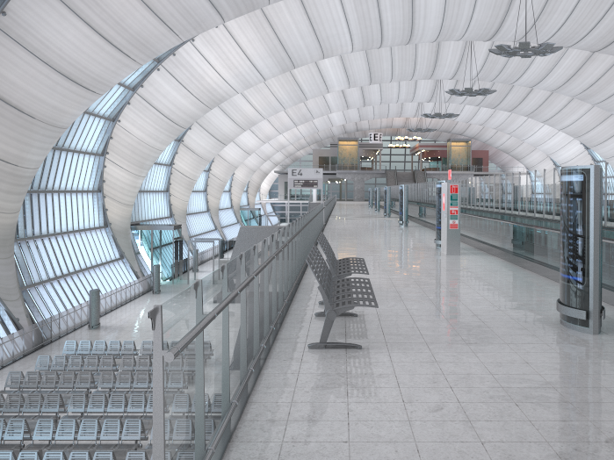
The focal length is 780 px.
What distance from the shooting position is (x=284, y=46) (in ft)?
155

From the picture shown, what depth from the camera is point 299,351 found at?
770 centimetres

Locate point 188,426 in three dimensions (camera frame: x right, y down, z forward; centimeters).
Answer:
(-62, 104, 423)

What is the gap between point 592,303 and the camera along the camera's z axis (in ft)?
27.8

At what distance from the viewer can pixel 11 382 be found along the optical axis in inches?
1001

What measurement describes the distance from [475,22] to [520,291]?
127 feet

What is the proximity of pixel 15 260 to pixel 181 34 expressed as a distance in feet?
41.0

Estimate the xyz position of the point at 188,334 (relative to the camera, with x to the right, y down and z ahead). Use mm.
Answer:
(-550, 488, 3711)

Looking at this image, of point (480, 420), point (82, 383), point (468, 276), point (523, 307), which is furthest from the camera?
point (82, 383)

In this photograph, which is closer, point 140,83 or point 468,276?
point 468,276

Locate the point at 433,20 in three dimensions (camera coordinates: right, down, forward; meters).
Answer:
(7.81, -12.95, 47.20)

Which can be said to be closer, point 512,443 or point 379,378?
point 512,443

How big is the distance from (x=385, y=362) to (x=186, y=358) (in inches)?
133

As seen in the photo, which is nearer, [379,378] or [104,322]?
[379,378]

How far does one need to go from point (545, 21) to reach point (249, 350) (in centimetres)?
4511

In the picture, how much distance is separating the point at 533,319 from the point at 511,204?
15.3 metres

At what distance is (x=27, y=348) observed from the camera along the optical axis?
32.3 meters

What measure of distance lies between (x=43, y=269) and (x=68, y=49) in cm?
1275

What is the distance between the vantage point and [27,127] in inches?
1240

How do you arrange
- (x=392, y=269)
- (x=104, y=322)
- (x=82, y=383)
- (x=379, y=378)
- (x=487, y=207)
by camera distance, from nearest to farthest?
1. (x=379, y=378)
2. (x=392, y=269)
3. (x=82, y=383)
4. (x=487, y=207)
5. (x=104, y=322)

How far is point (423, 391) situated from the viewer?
20.1 feet

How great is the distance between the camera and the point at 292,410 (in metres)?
5.66

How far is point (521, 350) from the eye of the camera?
768 centimetres
